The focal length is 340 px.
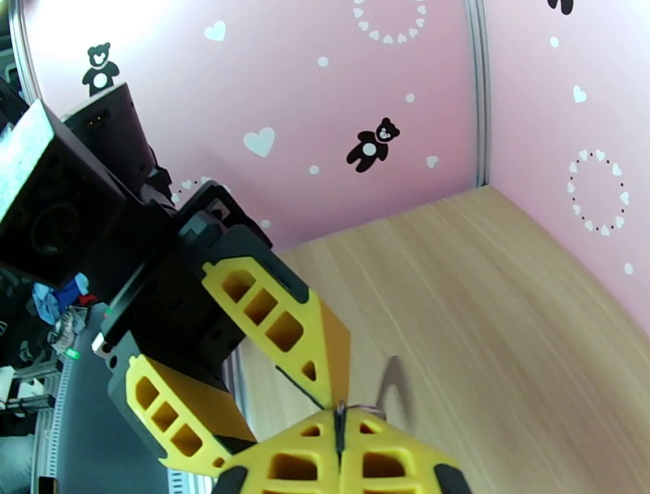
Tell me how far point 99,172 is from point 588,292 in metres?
0.72

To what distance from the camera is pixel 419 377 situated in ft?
1.60

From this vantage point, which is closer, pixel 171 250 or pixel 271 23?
pixel 171 250

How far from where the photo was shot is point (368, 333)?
0.57 meters

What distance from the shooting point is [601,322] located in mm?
466

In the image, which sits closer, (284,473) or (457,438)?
(284,473)

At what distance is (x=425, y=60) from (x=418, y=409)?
2.356 feet

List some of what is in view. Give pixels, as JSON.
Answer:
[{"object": "stiff key", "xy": [371, 408]}]

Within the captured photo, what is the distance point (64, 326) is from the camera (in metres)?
0.64

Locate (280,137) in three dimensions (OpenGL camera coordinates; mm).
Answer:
(-124, 257, -701)

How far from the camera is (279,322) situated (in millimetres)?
109

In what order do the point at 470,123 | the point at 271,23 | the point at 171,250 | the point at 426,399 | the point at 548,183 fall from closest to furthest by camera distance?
the point at 171,250
the point at 426,399
the point at 271,23
the point at 548,183
the point at 470,123

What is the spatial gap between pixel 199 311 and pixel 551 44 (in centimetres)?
74.1

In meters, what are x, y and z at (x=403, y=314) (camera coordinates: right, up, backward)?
(0.113, -0.099, -0.584)

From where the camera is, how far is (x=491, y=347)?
497 millimetres

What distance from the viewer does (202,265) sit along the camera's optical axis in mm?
120

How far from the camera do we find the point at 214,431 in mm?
96

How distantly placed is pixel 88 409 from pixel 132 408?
64.7cm
